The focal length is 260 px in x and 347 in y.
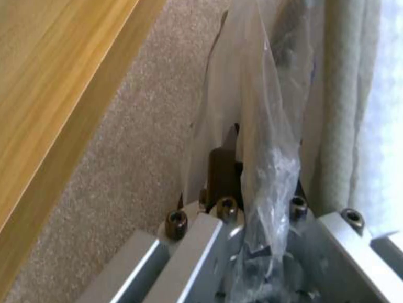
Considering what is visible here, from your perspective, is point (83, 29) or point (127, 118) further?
point (127, 118)

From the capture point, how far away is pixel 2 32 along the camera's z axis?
279mm

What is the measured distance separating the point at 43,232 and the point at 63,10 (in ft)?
0.650

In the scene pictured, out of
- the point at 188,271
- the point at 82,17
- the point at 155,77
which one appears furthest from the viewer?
the point at 155,77

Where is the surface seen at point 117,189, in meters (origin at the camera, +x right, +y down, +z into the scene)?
(-0.113, 0.039, 0.354)

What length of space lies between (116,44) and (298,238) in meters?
0.298

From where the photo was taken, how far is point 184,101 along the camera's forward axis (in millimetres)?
413

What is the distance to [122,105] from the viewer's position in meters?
0.387

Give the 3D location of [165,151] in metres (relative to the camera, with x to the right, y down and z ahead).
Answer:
(-0.053, 0.000, 0.384)

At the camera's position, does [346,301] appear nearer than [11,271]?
Yes

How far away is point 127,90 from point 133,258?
344mm

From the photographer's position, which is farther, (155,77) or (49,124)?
(155,77)

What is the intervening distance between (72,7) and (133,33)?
0.268ft

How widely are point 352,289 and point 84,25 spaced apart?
1.064 ft

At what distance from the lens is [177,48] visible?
1.435 ft

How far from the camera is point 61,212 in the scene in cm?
33.2

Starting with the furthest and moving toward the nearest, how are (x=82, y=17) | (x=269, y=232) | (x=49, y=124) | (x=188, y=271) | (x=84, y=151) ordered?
1. (x=84, y=151)
2. (x=82, y=17)
3. (x=49, y=124)
4. (x=269, y=232)
5. (x=188, y=271)

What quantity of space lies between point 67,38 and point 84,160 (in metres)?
0.121

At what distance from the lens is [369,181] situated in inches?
3.80

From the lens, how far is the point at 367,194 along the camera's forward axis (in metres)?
0.097

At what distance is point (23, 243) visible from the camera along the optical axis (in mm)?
287

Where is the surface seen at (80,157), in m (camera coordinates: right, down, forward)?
(-0.160, 0.006, 0.351)

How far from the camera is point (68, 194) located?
13.34 inches
